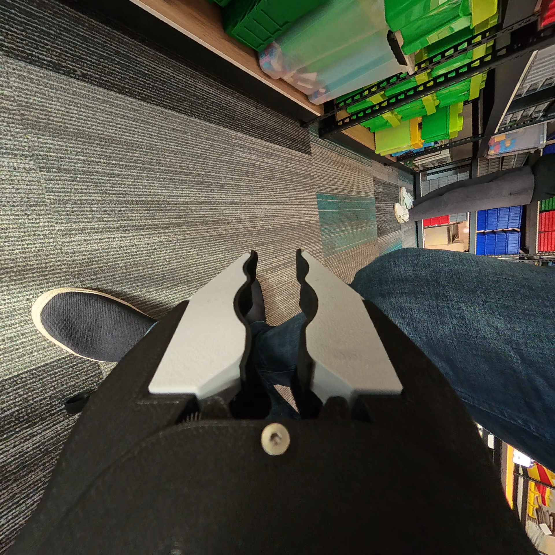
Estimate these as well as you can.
nearest pick (point x=88, y=351, point x=173, y=371):
Point x=173, y=371.
sensor-to-point x=52, y=172 distance:
384 mm.
point x=308, y=239 depth from viewpoint:
1011 mm.
